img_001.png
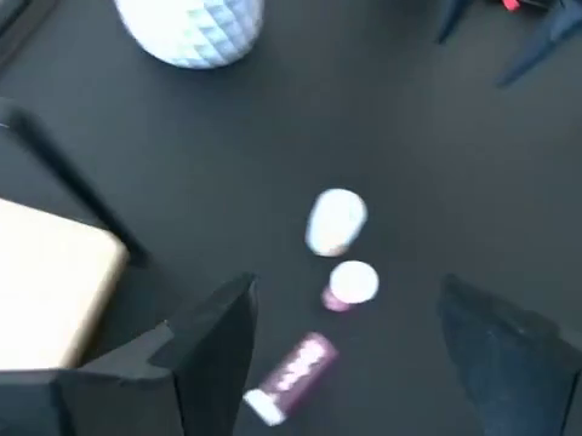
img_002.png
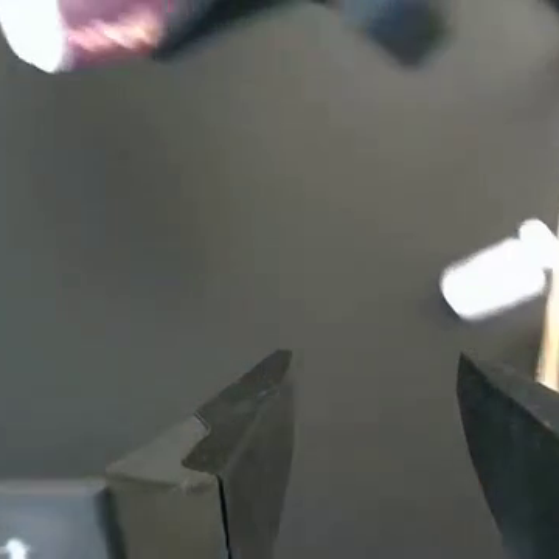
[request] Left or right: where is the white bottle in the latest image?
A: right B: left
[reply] A
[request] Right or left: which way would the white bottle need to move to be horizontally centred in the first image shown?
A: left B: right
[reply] B
